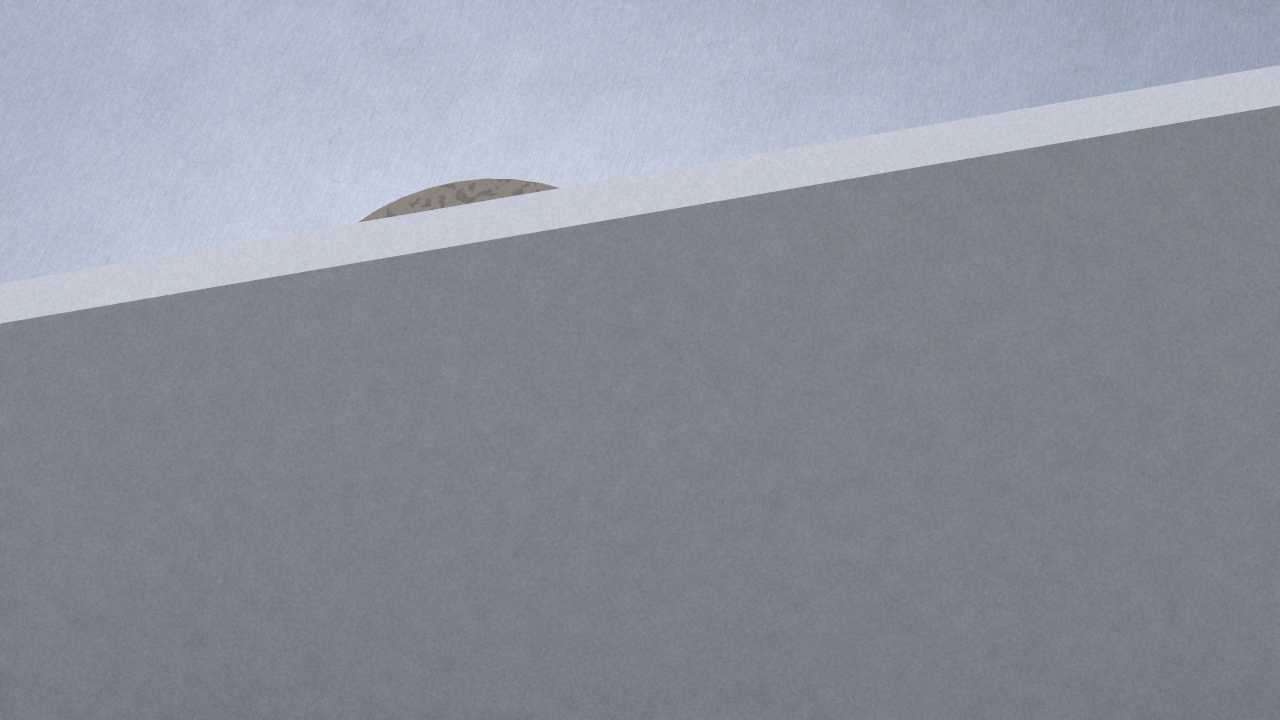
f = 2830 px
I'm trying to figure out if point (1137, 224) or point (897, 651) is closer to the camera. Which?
Point (1137, 224), I think.
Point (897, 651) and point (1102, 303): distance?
I'd say 8.8 cm.
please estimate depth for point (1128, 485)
That's 47.9 cm.
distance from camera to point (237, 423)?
Point (237, 423) sits about 44.8 cm away.
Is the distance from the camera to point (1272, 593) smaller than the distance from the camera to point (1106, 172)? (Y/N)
N.
